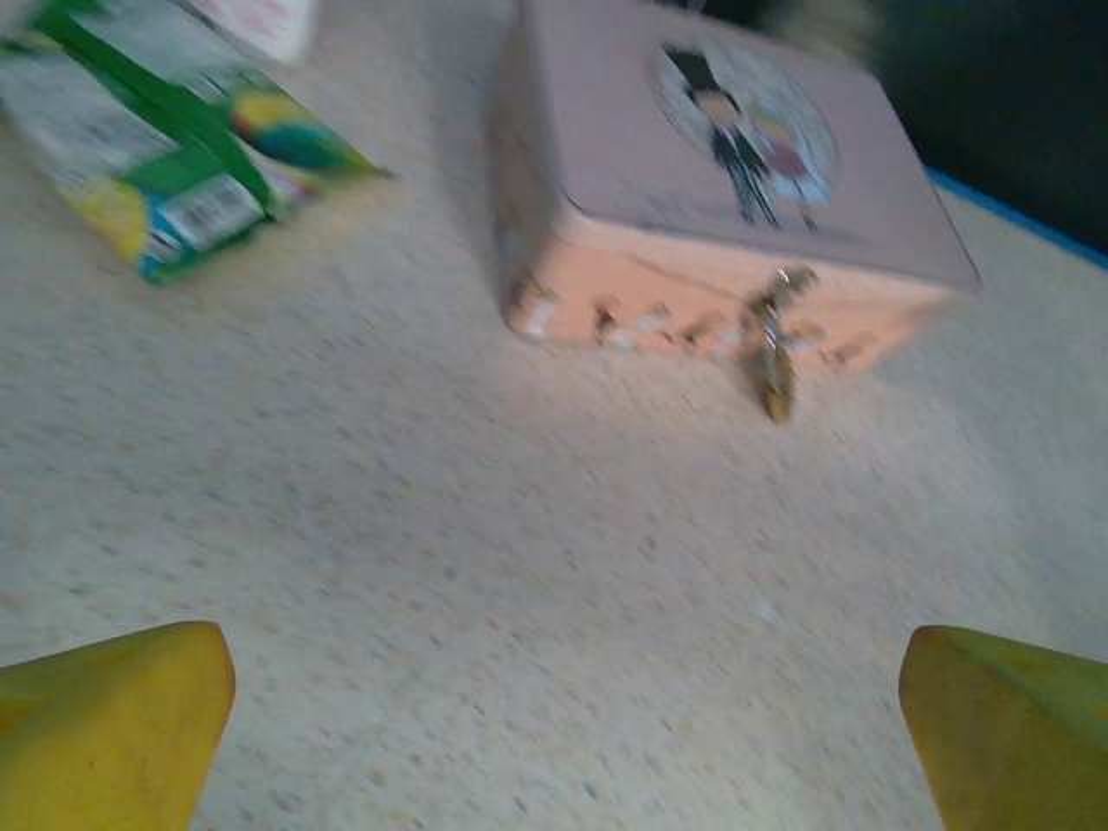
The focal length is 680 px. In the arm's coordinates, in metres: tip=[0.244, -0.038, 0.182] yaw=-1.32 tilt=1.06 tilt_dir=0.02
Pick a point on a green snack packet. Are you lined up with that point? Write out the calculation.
Green snack packet: at (156, 128)
Going straight down, the gripper lands at: (375, 751)
Offset right in the picture ≈ -0.130 m
Offset up in the picture ≈ 0.225 m
Picture right, in the arm's axes = (cos(yaw), sin(yaw)) = (cos(-1.32), sin(-1.32)) = (0.248, -0.969)
Picture up, in the arm's axes = (-sin(yaw), cos(yaw)) = (0.969, 0.248)
Move = offset right · picture right + offset up · picture up = -0.130 · (0.248, -0.969) + 0.225 · (0.969, 0.248) = (0.186, 0.182) m
Goal = tip + move = (0.244, -0.038) + (0.186, 0.182) = (0.430, 0.144) m
Length of the move = √(0.186² + 0.182²) = 0.260 m
Lined up (within 0.02 m)? 0.260 ≥ 0.02, so no
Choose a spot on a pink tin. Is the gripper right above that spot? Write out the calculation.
Pink tin: at (682, 156)
Going straight down, the gripper lands at: (375, 751)
Offset right in the picture ≈ 0.091 m
Offset up in the picture ≈ 0.246 m
Picture right, in the arm's axes = (cos(yaw), sin(yaw)) = (cos(-1.32), sin(-1.32)) = (0.248, -0.969)
Picture up, in the arm's axes = (-sin(yaw), cos(yaw)) = (0.969, 0.248)
Move = offset right · picture right + offset up · picture up = 0.091 · (0.248, -0.969) + 0.246 · (0.969, 0.248) = (0.261, -0.027) m
Goal = tip + move = (0.244, -0.038) + (0.261, -0.027) = (0.505, -0.065) m
Length of the move = √(0.261² + (-0.027)²) = 0.262 m
Lined up (within 0.02 m)? 0.262 ≥ 0.02, so no
